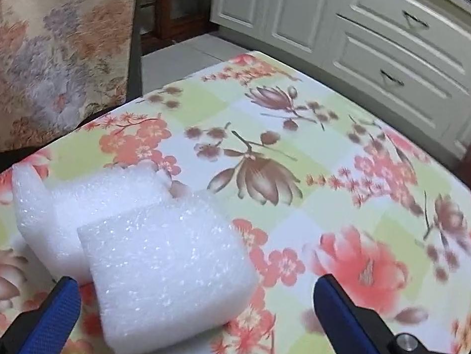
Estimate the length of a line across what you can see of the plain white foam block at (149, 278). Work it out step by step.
True size ≈ 6.1 cm
Opposite edges: (97, 294), (246, 250)
Size in pixels = √((246 - 97)² + (294 - 250)²) = 155 px
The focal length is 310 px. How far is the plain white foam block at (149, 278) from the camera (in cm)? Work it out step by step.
Distance = focal length · true size / size in pixels = 310 · 6.1 / 155 = 12.2 cm
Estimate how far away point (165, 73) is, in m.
1.466
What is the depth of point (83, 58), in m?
0.469
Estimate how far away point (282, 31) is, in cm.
144.1
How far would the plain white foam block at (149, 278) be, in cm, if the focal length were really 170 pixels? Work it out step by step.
Distance = focal length · true size / size in pixels = 170 · 6.1 / 155 = 6.7 cm
